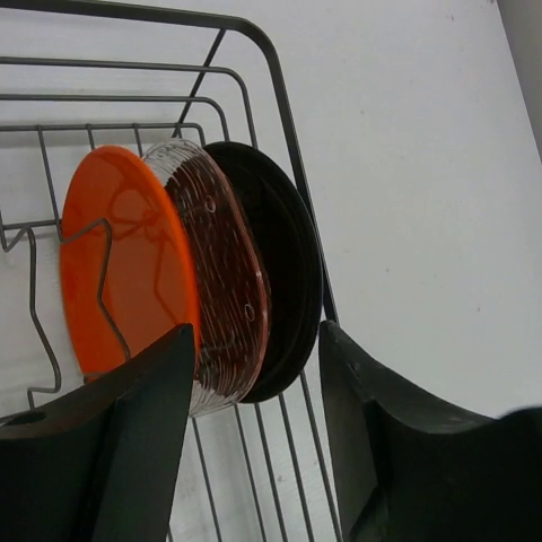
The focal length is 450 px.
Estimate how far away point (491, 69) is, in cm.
52.6
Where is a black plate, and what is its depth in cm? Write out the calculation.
Location: (281, 225)
Edge pixels: (254, 149), (289, 384)
Size in the image = √((289 - 254)² + (384 - 149)²) = 238 px
Actual size ≈ 12.1 cm
Distance = focal length × actual size / size in the image = 450 × 12.1 / 238 = 22.9 cm
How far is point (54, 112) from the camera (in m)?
0.30
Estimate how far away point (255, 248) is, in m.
0.20
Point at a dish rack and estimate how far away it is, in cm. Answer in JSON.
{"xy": [283, 501], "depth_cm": 34.0}
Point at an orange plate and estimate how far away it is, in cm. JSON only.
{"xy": [150, 285], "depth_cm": 20.1}
